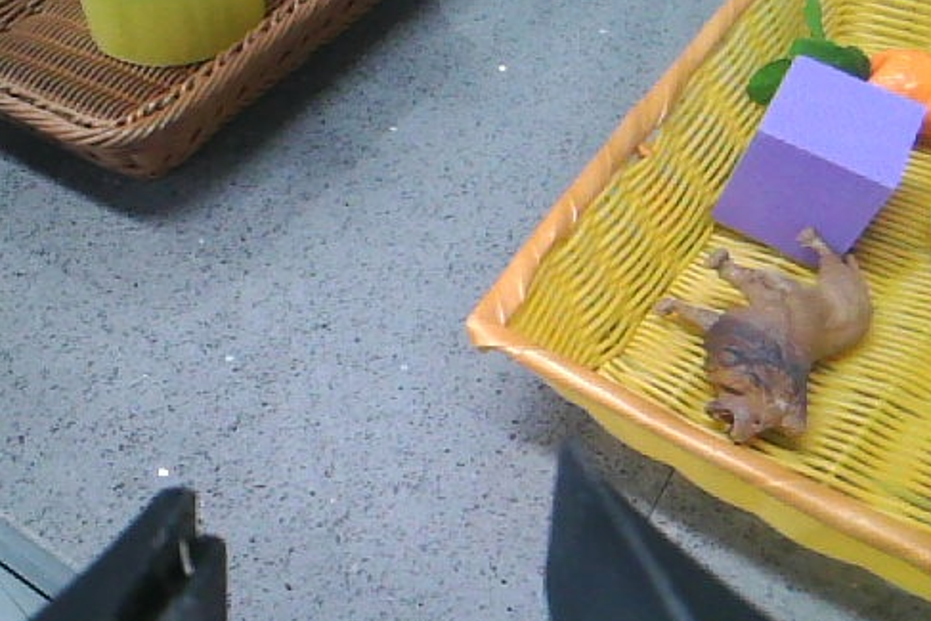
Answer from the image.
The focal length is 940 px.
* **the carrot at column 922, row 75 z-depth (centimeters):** 45.8
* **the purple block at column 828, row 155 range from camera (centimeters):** 39.4
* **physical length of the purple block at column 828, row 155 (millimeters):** 80
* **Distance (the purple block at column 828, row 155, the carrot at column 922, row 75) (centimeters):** 11.0
